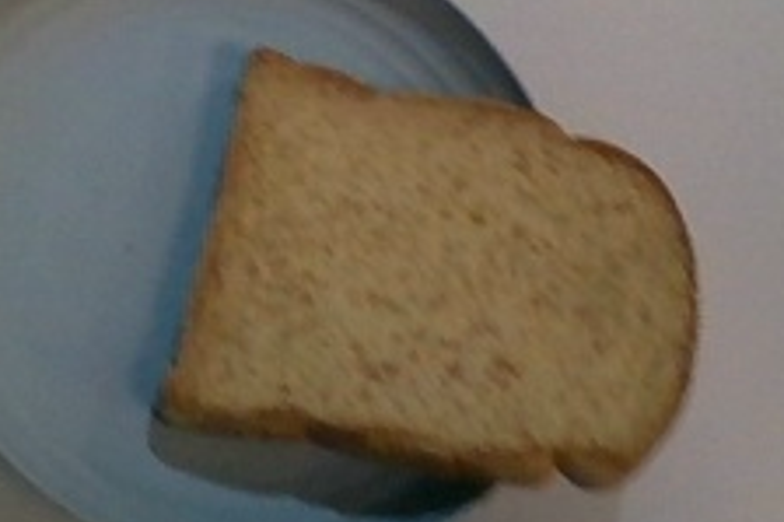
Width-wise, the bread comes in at fourteen centimetres.
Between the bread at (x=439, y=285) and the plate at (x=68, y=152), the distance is eleven centimetres.
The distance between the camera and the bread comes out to thirty-nine centimetres.
